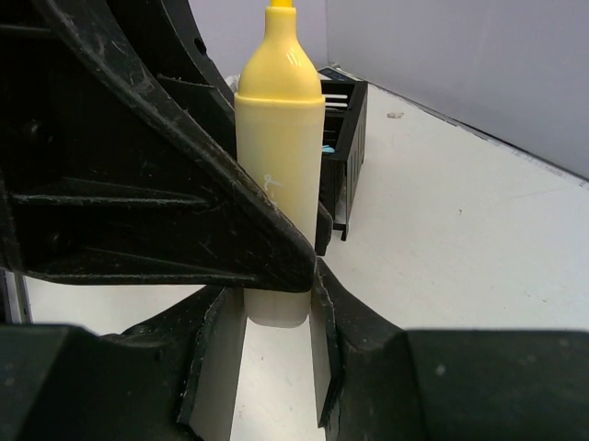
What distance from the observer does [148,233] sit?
100 mm

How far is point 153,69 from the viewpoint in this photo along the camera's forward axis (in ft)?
0.389

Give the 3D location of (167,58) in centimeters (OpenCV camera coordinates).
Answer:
(-4.2, -5.5, 11.6)

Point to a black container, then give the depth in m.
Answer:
(346, 118), 0.436 m

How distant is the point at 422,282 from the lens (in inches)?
16.55

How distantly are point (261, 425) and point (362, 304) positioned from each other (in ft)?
0.944

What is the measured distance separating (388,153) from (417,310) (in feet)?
0.968

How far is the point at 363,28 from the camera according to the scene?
758 mm

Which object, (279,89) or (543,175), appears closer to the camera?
(279,89)

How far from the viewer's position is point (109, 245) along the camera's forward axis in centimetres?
10.4

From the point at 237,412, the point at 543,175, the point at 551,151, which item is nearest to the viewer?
the point at 237,412

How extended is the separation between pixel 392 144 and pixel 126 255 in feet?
1.887

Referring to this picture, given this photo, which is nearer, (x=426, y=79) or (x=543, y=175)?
(x=543, y=175)

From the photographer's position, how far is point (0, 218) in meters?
0.088

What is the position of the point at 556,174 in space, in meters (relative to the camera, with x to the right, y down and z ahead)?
(0.396, -0.078, 0.539)

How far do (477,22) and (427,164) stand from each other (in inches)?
9.53

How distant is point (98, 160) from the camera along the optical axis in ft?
0.305

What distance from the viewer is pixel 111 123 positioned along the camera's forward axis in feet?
0.289
